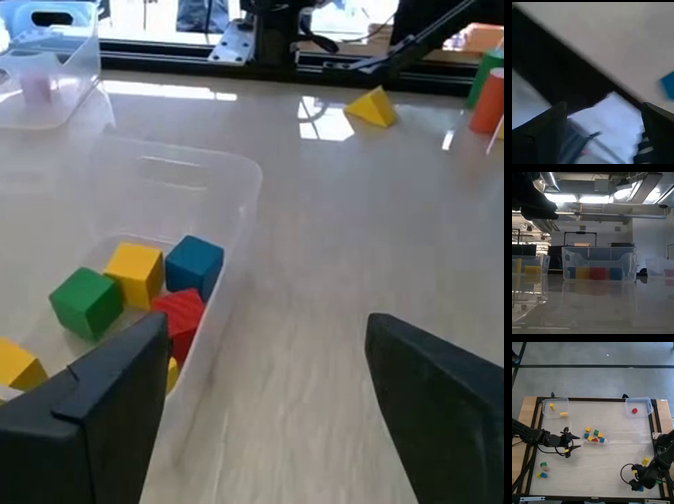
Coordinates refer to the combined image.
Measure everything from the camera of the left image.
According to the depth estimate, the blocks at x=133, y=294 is 0.287 m from the camera.
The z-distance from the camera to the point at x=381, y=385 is 0.098 m.
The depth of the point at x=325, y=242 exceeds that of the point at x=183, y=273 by 0.075 m.
